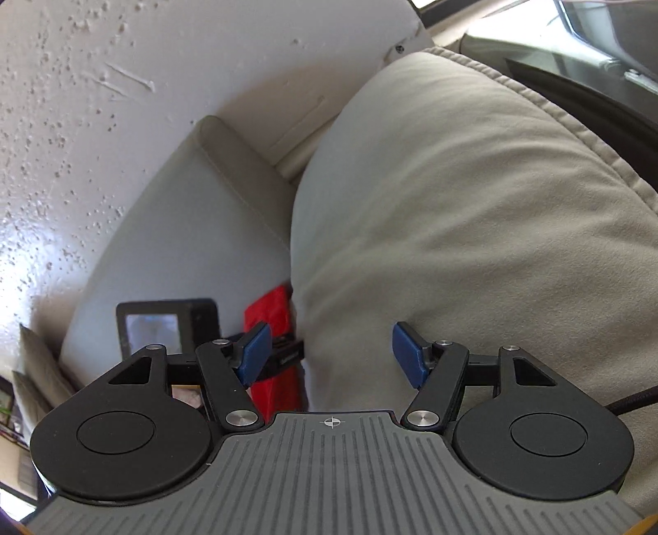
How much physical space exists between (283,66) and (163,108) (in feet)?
0.665

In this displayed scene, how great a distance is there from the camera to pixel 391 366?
16.2 centimetres

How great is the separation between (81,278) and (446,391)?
0.840 metres

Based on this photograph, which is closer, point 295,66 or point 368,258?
point 368,258

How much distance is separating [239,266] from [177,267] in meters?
0.109

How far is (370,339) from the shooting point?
0.184 metres

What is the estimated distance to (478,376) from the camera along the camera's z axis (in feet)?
0.300

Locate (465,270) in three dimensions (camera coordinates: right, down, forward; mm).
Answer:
(63, 4, 143)

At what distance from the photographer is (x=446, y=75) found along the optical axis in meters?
0.238

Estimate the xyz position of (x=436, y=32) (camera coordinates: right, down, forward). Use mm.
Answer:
(174, -406, 412)

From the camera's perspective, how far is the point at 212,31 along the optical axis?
325 millimetres

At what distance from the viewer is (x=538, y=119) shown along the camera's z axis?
159mm

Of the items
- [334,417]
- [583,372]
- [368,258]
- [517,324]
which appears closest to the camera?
[334,417]

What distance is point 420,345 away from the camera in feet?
0.365

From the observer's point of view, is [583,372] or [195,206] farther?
[195,206]

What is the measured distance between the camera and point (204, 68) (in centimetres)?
36.2

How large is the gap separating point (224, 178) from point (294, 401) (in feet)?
0.919

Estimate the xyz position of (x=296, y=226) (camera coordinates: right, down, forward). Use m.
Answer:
(-0.048, -0.041, 0.353)

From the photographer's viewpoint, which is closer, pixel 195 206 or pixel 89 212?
pixel 195 206

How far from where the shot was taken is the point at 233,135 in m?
0.416

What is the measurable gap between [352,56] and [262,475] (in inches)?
19.25

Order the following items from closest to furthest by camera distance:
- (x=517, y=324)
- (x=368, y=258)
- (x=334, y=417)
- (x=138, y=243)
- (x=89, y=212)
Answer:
1. (x=334, y=417)
2. (x=517, y=324)
3. (x=368, y=258)
4. (x=138, y=243)
5. (x=89, y=212)

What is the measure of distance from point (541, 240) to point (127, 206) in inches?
24.79
